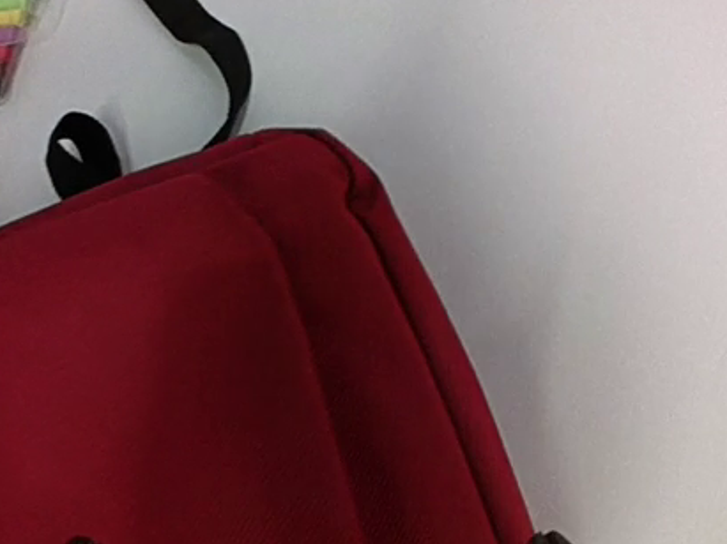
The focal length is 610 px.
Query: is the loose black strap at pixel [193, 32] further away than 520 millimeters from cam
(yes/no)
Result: no
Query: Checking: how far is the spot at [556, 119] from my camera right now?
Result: That's 29.2 centimeters.
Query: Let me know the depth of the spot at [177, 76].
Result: Around 29.9 centimeters.
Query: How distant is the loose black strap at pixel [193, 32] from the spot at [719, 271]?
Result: ~30.2 centimeters
